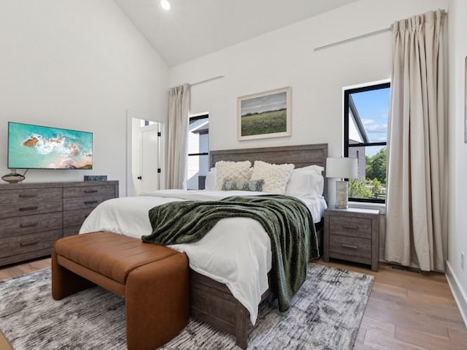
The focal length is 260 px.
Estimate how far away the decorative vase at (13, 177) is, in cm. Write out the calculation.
Edge pixels: (1, 177), (25, 177)
Actual size ≈ 27.3 cm
Apparent size = 25 − 1 = 24 px
Depth = focal length × actual size / apparent size = 260 × 27.3 / 24 = 295.8 cm
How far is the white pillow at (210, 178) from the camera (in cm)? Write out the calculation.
Edge pixels: (211, 167), (210, 190)
Actual size ≈ 34.2 cm
Apparent size = √((211 − 210)² + (190 − 167)²) = 23 px
Depth = focal length × actual size / apparent size = 260 × 34.2 / 23 = 386.6 cm
